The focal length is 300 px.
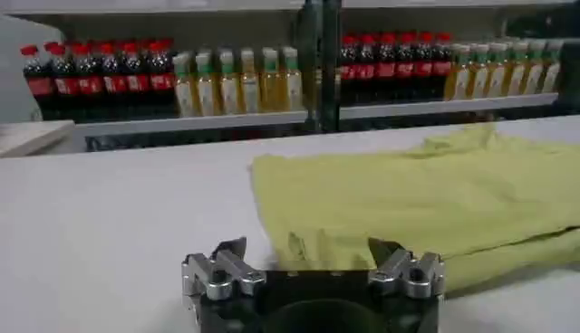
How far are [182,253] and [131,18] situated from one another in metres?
1.18

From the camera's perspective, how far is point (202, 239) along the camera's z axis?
27.0 centimetres

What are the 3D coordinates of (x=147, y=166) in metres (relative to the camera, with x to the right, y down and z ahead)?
(-0.209, -0.006, 0.435)

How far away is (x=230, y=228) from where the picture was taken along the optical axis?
28.6 cm

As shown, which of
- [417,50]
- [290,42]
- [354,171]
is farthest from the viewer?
[290,42]

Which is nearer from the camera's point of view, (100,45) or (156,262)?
(156,262)

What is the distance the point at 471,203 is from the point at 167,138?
1.11 m

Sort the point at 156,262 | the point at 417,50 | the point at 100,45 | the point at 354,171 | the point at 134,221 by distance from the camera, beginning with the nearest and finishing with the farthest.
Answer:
the point at 156,262 → the point at 134,221 → the point at 354,171 → the point at 100,45 → the point at 417,50

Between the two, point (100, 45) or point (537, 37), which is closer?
point (100, 45)

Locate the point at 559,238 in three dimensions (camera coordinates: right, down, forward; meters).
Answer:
(0.228, 0.058, 0.252)

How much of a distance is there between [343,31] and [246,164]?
3.339ft

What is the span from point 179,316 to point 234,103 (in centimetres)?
87.0

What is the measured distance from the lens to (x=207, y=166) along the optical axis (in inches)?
16.80

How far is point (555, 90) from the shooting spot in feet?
3.76

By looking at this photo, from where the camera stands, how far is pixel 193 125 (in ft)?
3.21

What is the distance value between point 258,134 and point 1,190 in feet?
2.78

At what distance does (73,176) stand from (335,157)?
14.31 inches

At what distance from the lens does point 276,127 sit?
46.64 inches

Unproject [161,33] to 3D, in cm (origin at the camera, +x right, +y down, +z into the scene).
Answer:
(-49.8, -52.7, 114.7)

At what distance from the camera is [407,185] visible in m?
0.36

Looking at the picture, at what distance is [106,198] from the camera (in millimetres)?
345

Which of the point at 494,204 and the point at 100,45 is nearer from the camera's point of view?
the point at 494,204

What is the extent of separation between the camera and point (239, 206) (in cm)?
32.3
